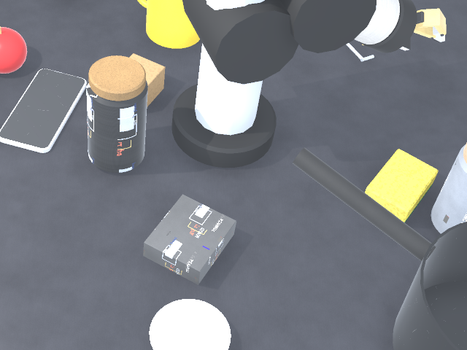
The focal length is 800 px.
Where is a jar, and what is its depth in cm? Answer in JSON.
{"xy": [117, 113], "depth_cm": 91.2}
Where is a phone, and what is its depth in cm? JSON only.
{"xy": [42, 111], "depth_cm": 104.0}
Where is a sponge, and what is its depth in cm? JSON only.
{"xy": [402, 184], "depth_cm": 99.7}
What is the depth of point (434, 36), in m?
1.037
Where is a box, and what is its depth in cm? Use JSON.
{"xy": [189, 238], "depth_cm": 90.7}
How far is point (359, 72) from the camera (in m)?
1.180
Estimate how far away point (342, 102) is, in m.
1.132
